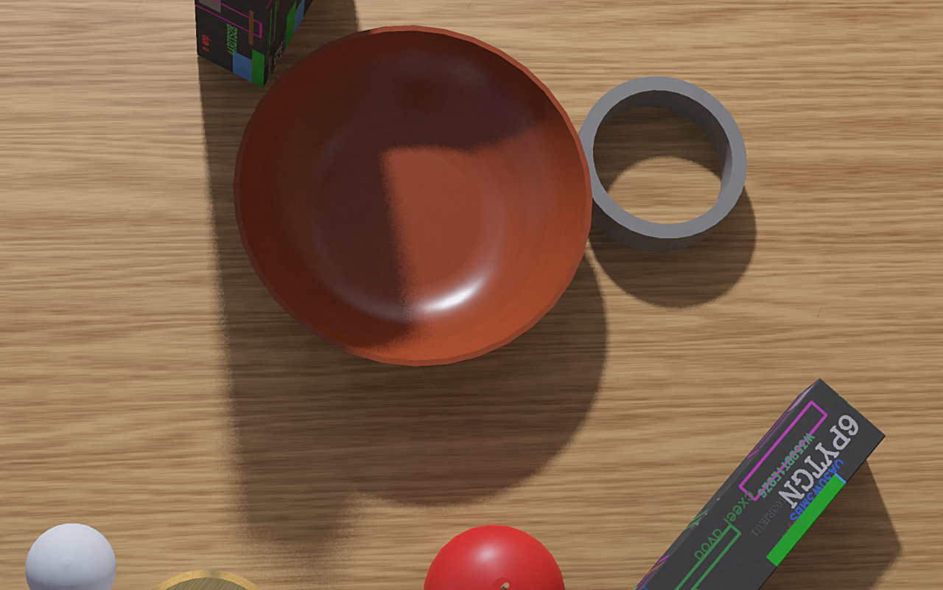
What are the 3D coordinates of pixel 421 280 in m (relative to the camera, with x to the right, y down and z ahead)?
(-0.026, -0.008, 0.967)

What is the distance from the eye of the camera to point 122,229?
0.959 m

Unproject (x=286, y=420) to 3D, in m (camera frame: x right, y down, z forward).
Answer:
(-0.094, 0.064, 0.941)

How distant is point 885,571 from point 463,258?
0.896ft

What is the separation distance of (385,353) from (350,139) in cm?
13.0

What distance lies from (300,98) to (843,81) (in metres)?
0.308

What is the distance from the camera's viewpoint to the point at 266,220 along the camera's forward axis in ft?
3.101

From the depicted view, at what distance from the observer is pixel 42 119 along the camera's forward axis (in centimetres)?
97.1

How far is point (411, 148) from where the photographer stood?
987 millimetres

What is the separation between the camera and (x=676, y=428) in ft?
3.169

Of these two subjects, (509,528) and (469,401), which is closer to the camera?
(509,528)

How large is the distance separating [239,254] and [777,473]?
0.981 ft

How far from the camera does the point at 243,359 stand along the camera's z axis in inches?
37.31

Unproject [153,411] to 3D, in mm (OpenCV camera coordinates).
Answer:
(-161, 59, 934)

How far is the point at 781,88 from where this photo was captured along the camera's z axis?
3.376ft

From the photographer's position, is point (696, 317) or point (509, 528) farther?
point (696, 317)

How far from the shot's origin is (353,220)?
3.188 feet

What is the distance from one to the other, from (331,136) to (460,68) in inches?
3.05

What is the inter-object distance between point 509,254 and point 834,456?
19.7cm

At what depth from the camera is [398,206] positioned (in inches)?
38.47
